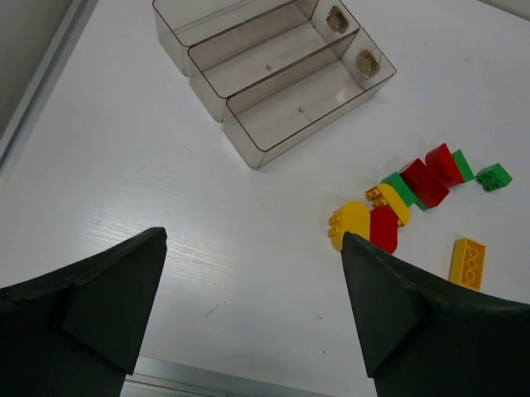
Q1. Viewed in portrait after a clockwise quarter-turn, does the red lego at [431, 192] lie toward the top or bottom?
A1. bottom

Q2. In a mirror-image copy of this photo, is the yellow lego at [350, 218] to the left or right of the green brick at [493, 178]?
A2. right

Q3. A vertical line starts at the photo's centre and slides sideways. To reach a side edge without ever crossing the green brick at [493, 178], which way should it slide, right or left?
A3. left

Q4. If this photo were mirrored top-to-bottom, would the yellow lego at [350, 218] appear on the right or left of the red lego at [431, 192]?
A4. left

